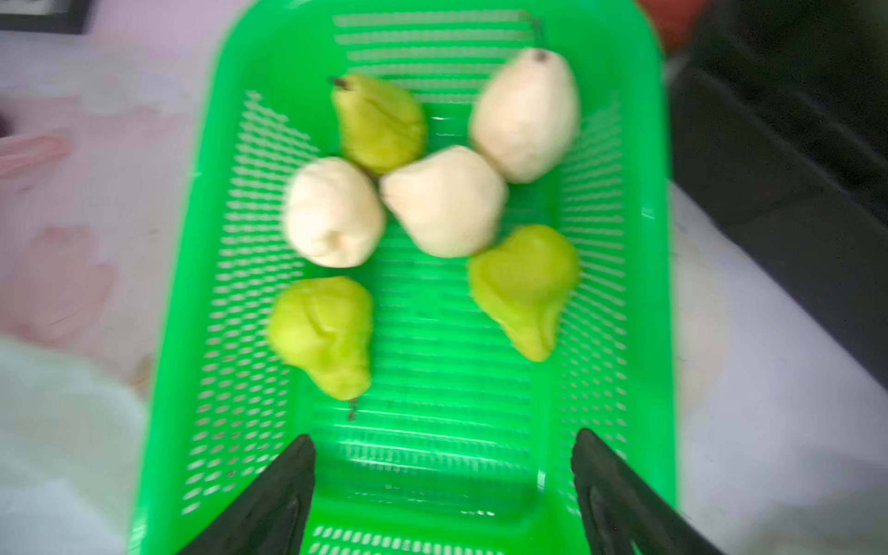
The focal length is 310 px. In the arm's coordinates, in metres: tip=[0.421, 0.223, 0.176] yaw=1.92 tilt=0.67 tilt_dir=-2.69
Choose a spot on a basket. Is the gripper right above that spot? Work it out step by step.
Basket: pixel (445, 471)
Spot straight below the gripper: (456, 382)
Gap right in the picture: about -0.009 m
Gap up in the picture: about -0.062 m
Picture right, in the arm's axes = (cos(yaw), sin(yaw)) = (cos(1.92), sin(1.92)) = (-0.342, 0.940)
Picture up, in the arm's axes = (-sin(yaw), cos(yaw)) = (-0.940, -0.342)
Move = gap right * picture right + gap up * picture up = -0.009 * (-0.342, 0.940) + (-0.062) * (-0.940, -0.342) = (0.061, 0.013) m
Target = tip + move = (0.421, 0.223) + (0.061, 0.013) = (0.482, 0.236) m
Length of the move = sqrt(0.061^2 + 0.013^2) = 0.062 m
Lined up (within 0.02 m)? 0.062 >= 0.02, so no
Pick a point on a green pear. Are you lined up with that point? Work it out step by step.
Green pear: pixel (525, 274)
Spot straight below the gripper: (456, 382)
Gap right in the picture: about 0.044 m
Gap up in the picture: about 0.068 m
Picture right, in the arm's axes = (cos(yaw), sin(yaw)) = (cos(1.92), sin(1.92)) = (-0.342, 0.940)
Picture up, in the arm's axes = (-sin(yaw), cos(yaw)) = (-0.940, -0.342)
Move = gap right * picture right + gap up * picture up = 0.044 * (-0.342, 0.940) + 0.068 * (-0.940, -0.342) = (-0.079, 0.018) m
Target = tip + move = (0.421, 0.223) + (-0.079, 0.018) = (0.342, 0.241) m
Length of the move = sqrt((-0.079)^2 + 0.018^2) = 0.081 m
Lined up (within 0.02 m)? 0.081 >= 0.02, so no
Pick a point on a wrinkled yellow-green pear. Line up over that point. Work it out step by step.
Wrinkled yellow-green pear: pixel (322, 315)
Spot straight below the gripper: (456, 382)
Gap right in the picture: about -0.088 m
Gap up in the picture: about 0.045 m
Picture right, in the arm's axes = (cos(yaw), sin(yaw)) = (cos(1.92), sin(1.92)) = (-0.342, 0.940)
Picture up, in the arm's axes = (-sin(yaw), cos(yaw)) = (-0.940, -0.342)
Move = gap right * picture right + gap up * picture up = -0.088 * (-0.342, 0.940) + 0.045 * (-0.940, -0.342) = (-0.012, -0.098) m
Target = tip + move = (0.421, 0.223) + (-0.012, -0.098) = (0.409, 0.125) m
Length of the move = sqrt((-0.012)^2 + (-0.098)^2) = 0.099 m
Lined up before the move (within 0.02 m)? 0.099 >= 0.02, so no
